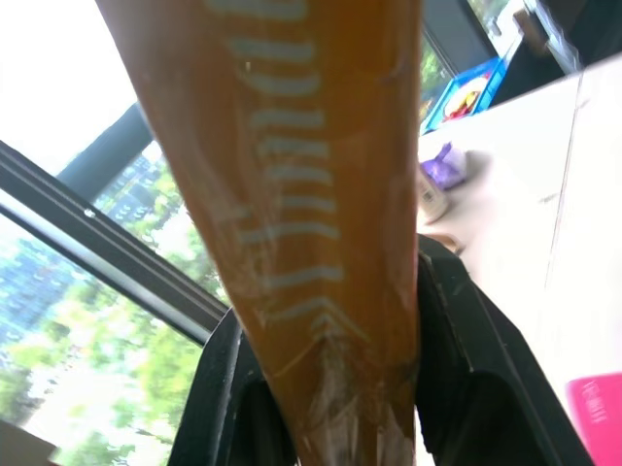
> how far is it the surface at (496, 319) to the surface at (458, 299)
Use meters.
0.007
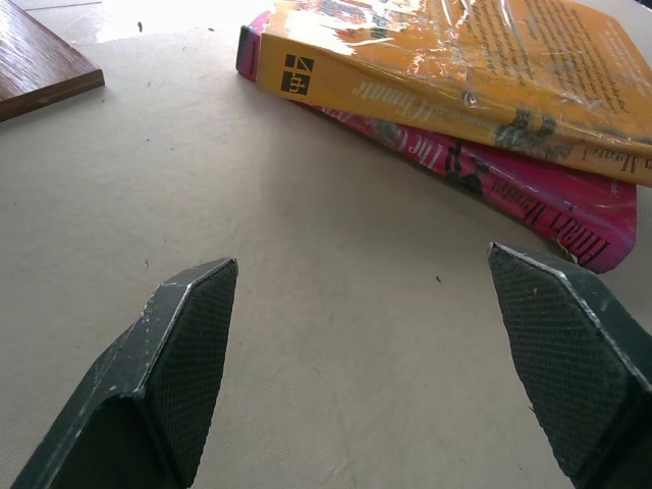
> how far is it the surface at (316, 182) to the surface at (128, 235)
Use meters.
0.083
